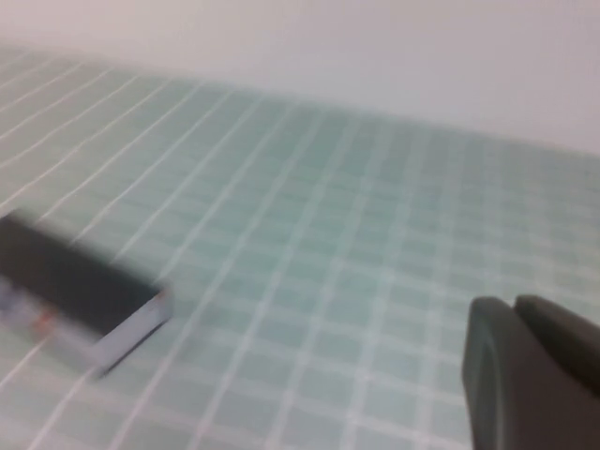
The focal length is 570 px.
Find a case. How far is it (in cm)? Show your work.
Pixel: (80, 282)
Endpoints: (47, 345), (92, 252)
Apparent span = √((92 − 47)² + (345 − 252)²) = 103 px
Real span ≈ 8.0 cm
Depth = focal length × real span ÷ apparent span = 570 × 8.0 ÷ 103 = 44.3 cm
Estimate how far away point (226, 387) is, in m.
0.414
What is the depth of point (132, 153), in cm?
68.8
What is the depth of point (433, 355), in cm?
45.9
